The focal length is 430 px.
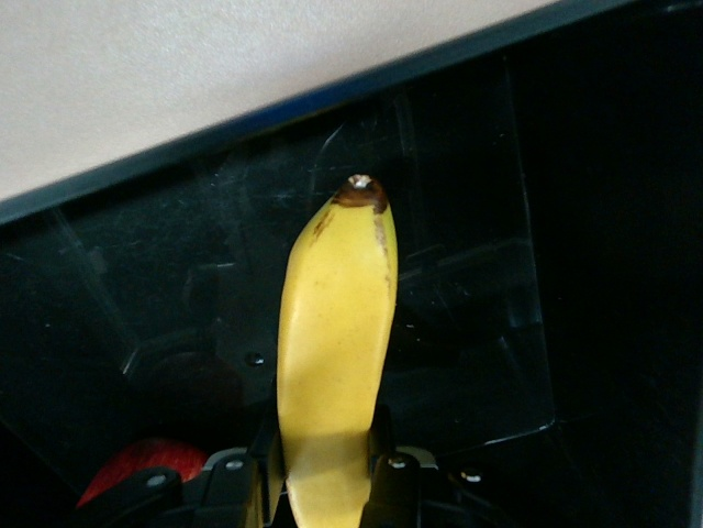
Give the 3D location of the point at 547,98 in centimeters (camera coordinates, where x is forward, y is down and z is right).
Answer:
(14.6, -5.9, 6.6)

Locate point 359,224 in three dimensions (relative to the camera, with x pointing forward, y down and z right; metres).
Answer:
(0.118, -0.012, 0.001)

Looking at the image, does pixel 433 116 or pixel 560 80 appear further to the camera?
pixel 433 116

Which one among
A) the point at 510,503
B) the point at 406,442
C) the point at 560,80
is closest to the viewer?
the point at 510,503

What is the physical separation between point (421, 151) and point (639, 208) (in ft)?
0.275

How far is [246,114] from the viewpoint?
166 millimetres

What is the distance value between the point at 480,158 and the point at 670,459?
5.02 inches

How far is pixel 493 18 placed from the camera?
0.505ft

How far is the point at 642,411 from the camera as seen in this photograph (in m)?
0.151

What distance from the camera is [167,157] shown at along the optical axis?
0.431ft

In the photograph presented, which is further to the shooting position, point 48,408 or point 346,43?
point 48,408

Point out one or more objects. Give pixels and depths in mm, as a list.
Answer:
- banana (335, 330): 125 mm

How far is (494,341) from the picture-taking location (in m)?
0.223

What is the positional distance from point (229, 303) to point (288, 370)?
0.087 m

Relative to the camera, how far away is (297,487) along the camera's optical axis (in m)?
0.143

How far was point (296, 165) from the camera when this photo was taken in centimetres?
17.6

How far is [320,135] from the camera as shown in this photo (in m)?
0.170

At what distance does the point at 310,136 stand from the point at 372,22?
0.047 meters
